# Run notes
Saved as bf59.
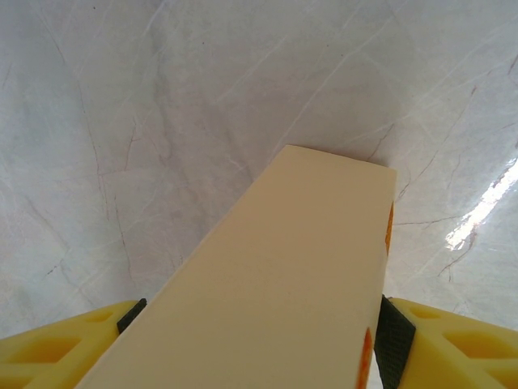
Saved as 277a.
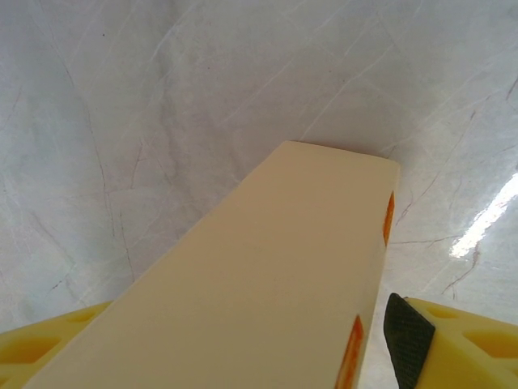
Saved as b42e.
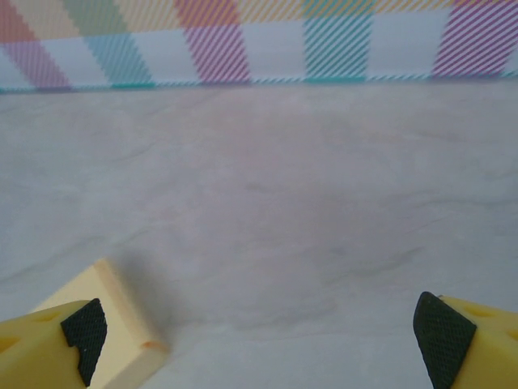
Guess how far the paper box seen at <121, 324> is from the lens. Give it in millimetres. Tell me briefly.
254 millimetres from the camera.
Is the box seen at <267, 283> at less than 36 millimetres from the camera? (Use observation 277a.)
no
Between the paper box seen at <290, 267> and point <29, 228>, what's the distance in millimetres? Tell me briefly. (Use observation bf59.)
The distance is about 200 millimetres.
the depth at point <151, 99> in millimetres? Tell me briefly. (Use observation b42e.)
Point <151, 99> sits about 504 millimetres away.
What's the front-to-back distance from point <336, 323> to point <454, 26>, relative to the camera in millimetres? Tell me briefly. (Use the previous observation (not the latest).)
Roughly 29 millimetres farther from the camera.
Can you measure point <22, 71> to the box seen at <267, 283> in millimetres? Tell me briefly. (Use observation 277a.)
They're about 143 millimetres apart.
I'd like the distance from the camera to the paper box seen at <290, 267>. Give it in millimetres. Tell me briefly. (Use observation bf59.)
Somewhere near 73 millimetres.
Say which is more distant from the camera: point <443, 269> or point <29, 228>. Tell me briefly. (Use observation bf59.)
Point <29, 228> is further away.
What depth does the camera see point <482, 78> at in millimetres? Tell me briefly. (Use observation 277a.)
About 89 millimetres from the camera.
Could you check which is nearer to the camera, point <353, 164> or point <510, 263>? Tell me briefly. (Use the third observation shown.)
Point <510, 263>, it seems.
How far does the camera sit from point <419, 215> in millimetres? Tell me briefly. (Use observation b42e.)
Approximately 315 millimetres.
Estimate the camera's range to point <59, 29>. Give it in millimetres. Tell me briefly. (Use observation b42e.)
493 millimetres, roughly.
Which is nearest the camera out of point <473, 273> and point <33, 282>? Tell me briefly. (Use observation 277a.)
point <473, 273>
